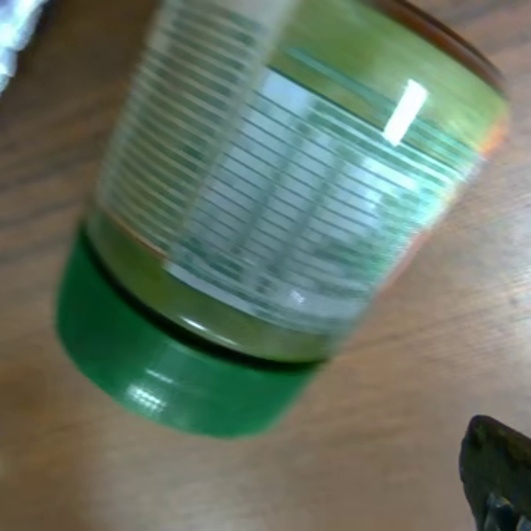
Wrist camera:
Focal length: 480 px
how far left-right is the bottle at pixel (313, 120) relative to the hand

Should be 0.013 meters to the right.

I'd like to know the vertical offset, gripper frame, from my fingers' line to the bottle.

About 0.061 meters up.

